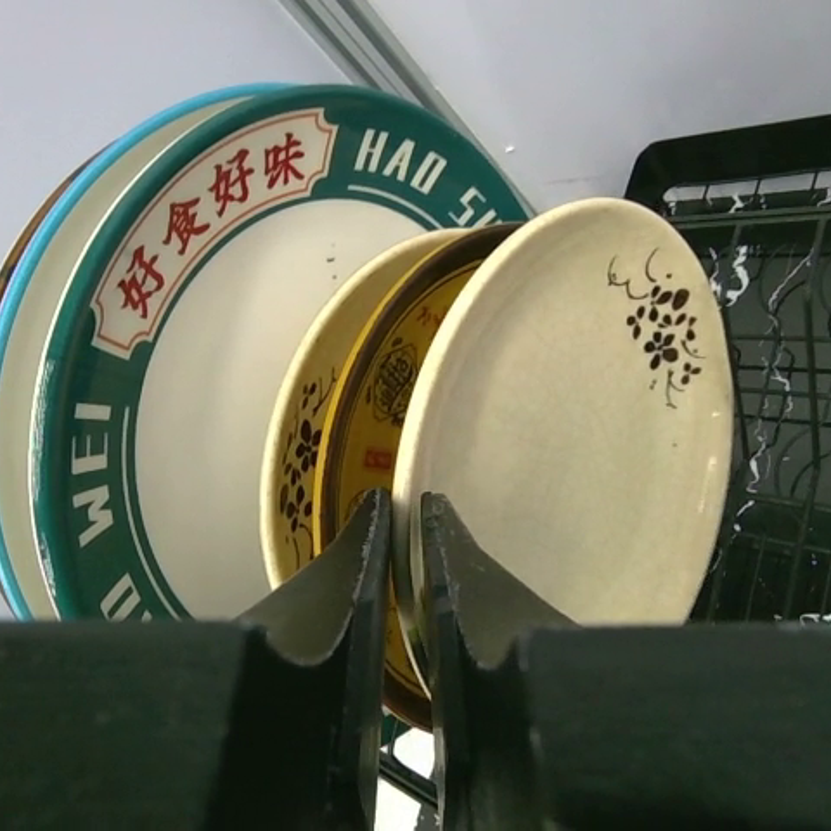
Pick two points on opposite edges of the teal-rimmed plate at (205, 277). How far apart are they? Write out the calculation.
Actual span ~ 15.6 cm
Edge pixels: (54, 599), (396, 98)
Apparent span = sqrt((396 - 54)**2 + (599 - 98)**2) = 607 px
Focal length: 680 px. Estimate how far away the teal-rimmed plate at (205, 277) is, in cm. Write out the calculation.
Distance = focal length * actual span / apparent span = 680 * 15.6 / 607 = 17.5 cm
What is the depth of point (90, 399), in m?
0.149
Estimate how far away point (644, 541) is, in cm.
22.1
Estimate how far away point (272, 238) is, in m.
0.185
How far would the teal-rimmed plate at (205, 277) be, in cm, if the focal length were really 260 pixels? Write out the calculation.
Distance = focal length * actual span / apparent span = 260 * 15.6 / 607 = 6.7 cm
